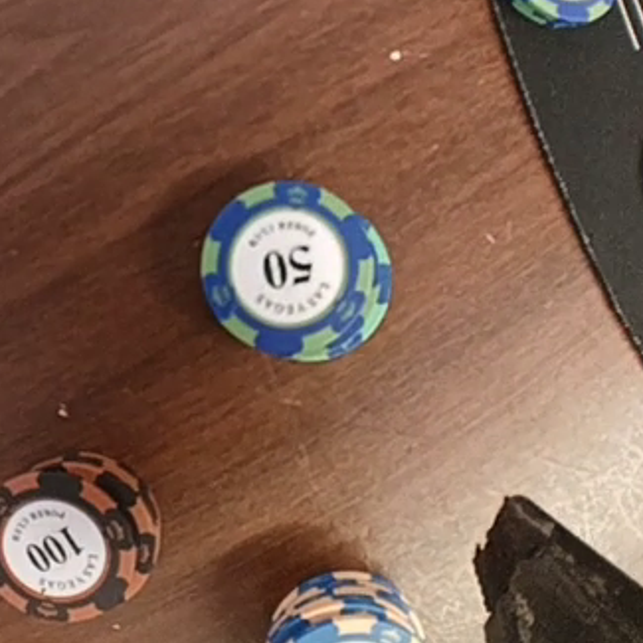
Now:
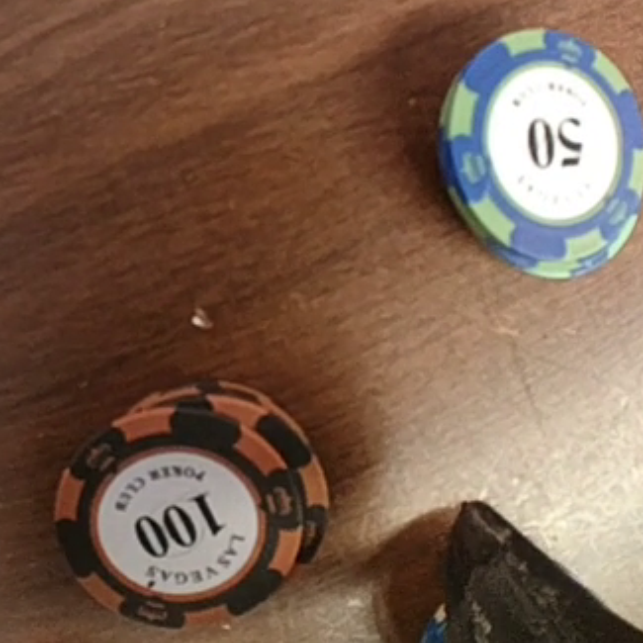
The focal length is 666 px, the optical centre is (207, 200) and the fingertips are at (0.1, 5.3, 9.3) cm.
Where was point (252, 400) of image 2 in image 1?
[96, 463]
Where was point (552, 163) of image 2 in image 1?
[286, 283]
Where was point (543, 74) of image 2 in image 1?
[274, 217]
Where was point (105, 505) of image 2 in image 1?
[6, 538]
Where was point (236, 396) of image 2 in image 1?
[85, 461]
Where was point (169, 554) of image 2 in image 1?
[51, 569]
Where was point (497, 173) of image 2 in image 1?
[240, 296]
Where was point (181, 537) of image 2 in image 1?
[56, 557]
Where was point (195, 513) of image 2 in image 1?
[63, 540]
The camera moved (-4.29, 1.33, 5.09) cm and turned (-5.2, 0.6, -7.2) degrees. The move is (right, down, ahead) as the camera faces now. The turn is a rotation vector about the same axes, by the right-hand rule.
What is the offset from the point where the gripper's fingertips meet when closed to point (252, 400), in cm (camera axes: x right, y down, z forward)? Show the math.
Same point in image 1: (96, 463)
Lens distortion: noticeable, but triangulation still works here
With the camera's turn undone = (96, 463) rotated by (5.2, -0.6, 7.2) degrees = (65, 380)
Parallax in x = 65 − 252 = -187 px
Pixels from centre = 65 − 207 = -142 px
Depth = (focal length × move right − pixels from centre × move ahead) ÷ parallax = (666 × (-4.29) − (-142) × 5.09) ÷ (-187) = (-2857.14 − (-722.78)) ÷ (-187) = -2134.36 ÷ (-187) = 11.4 cm
Right of the camera = (x − centre x) × depth ÷ focal length = (252 − 207) × 11.4 ÷ 666 = 0.8 cm
Down from the camera = (y − centre y) × depth ÷ focal length = (400 − 200) × 11.4 ÷ 666 = 3.4 cm
From the fingertips = (right, down, depth) − fingertips = (0.8, 3.4, 11.4) − (0.1, 5.3, 9.3) = (0.7, -1.9, 2.1) cm
If I closed now, would that point be between the fingertips? no
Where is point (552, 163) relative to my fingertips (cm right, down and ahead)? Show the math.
Same point in image 1: (286, 283)
Lens distortion: too large to triangulate
Estimated depth ≈ 10.1 cm
Right of the camera ≈ 5.8 cm
Down from the camera ≈ -0.6 cm
From the fingertips = (right, down, depth) − fingertips = (5.8, -0.6, 10.1) − (0.1, 5.3, 9.3) = (5.7, -5.9, 0.8) cm
If I closed now, would that point be between the fingertips? no
